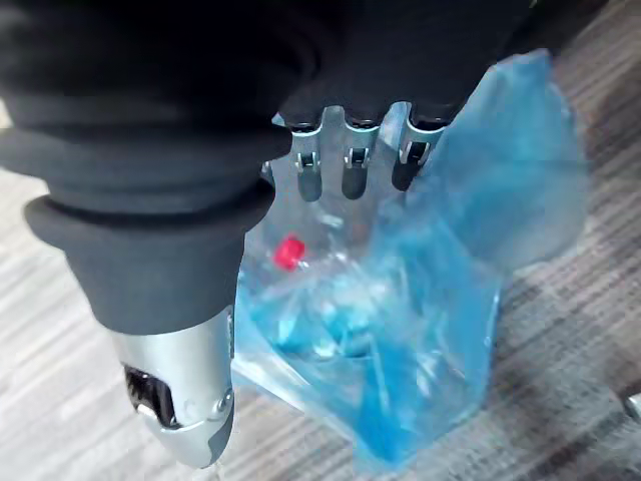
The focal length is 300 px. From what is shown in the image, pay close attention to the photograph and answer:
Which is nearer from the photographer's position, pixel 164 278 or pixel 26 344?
pixel 164 278

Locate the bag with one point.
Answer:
(452, 300)

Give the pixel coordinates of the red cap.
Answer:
(289, 252)

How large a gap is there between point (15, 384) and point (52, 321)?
5.17 inches

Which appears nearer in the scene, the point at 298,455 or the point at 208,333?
the point at 208,333

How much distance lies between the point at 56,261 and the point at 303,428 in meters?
0.79

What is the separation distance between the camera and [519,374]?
0.29 meters

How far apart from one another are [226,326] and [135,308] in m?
0.03

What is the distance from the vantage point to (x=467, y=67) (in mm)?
60

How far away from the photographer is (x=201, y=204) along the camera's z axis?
0.199 ft

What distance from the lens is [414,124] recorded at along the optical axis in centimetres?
11.6

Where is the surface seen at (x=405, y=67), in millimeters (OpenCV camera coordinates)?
(19, -37, 61)

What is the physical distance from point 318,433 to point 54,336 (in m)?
0.61

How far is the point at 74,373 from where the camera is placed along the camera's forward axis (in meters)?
0.54

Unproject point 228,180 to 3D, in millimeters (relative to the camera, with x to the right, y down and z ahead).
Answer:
(-17, -14, 61)

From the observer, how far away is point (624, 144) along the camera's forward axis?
1.240 ft

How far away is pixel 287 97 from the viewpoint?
0.06 m

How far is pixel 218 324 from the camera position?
3.26 inches
